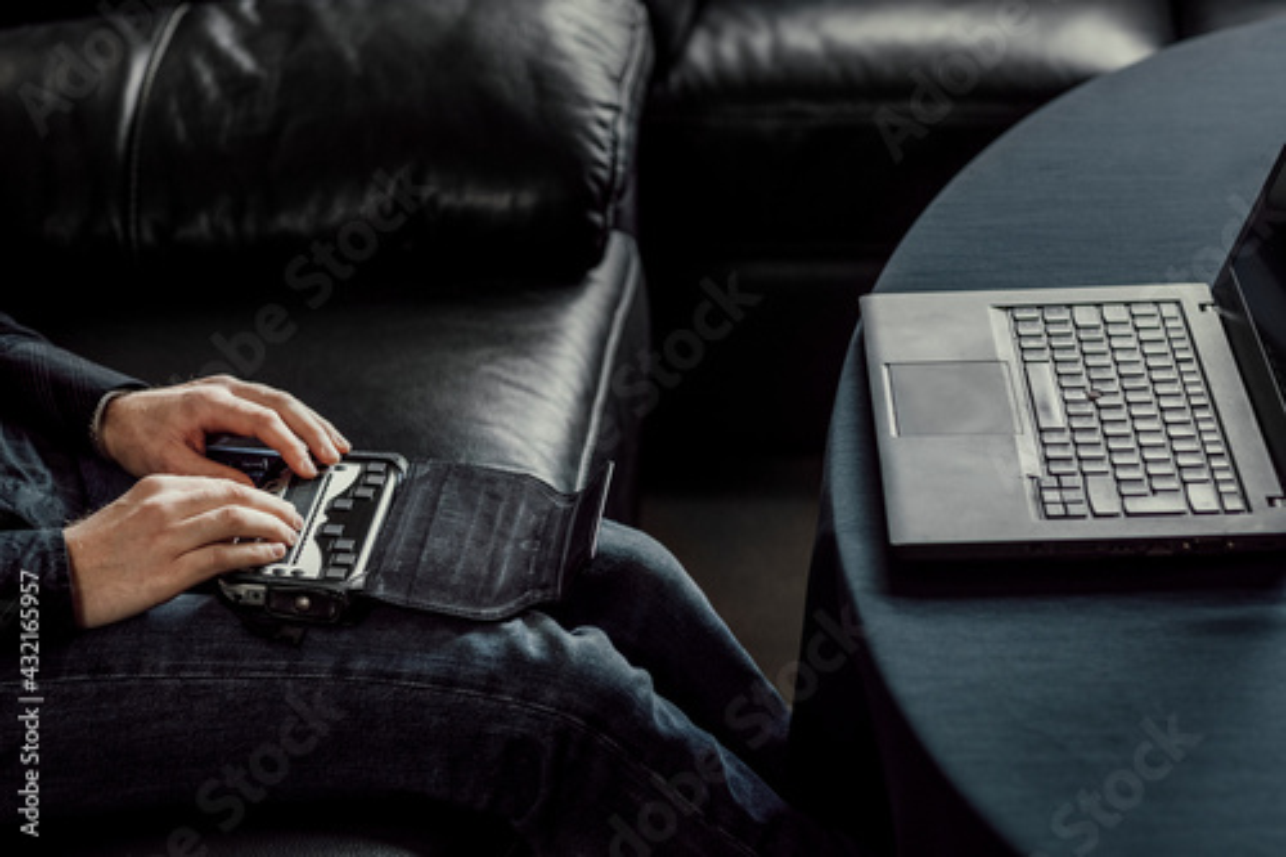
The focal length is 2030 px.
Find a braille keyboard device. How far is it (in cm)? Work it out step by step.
Pixel: (412, 536)
Edges: (222, 577), (597, 531)
Apparent size = √((597 − 222)² + (577 − 531)²) = 378 px
Real size ≈ 23.7 cm
Distance = focal length × real size ÷ apparent size = 2030 × 23.7 ÷ 378 = 127.3 cm
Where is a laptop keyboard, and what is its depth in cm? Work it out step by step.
Pixel: (1122, 413)
Edges: (1050, 307), (1192, 513)
Apparent size = √((1192 − 1050)² + (513 − 307)²) = 250 px
Real size ≈ 14.4 cm
Distance = focal length × real size ÷ apparent size = 2030 × 14.4 ÷ 250 = 116.9 cm
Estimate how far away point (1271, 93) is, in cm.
144.1
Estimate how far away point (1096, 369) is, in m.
1.194
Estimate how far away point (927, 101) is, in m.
1.741
